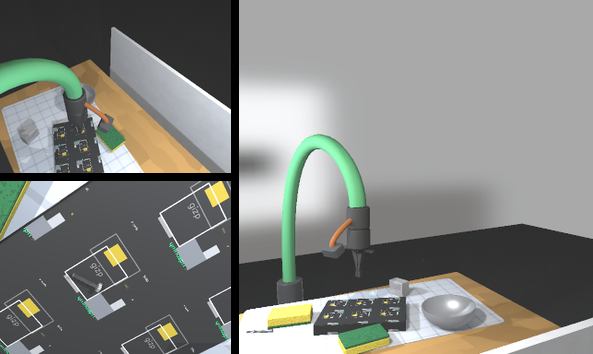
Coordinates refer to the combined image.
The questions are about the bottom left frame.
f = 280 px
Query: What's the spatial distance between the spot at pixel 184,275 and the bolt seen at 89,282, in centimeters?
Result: 7.1cm
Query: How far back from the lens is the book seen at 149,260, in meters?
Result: 0.205m
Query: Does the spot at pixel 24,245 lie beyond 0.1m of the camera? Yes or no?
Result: yes
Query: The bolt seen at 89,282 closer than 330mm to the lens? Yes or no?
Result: yes
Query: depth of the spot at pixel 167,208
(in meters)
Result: 0.190m
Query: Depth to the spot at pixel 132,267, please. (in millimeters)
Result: 206mm
